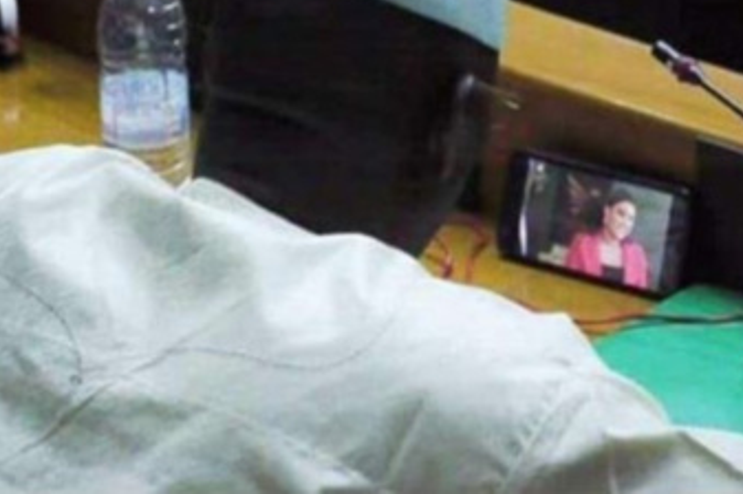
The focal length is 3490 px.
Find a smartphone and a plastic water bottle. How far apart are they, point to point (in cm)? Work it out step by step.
Smartphone: at (596, 223), depth ≈ 267.2 cm
Plastic water bottle: at (144, 58), depth ≈ 291.5 cm
Offset in the image plane ≈ 38.6 cm
Depth offset = 291.5 − 267.2 = 24.3 cm
Total distance = √(offset in the image plane² + depth offset²) = √(38.6² + 24.3²) = 45.6 cm
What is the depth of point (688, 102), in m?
2.659
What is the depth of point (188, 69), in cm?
290.0
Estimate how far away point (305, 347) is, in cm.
185.6
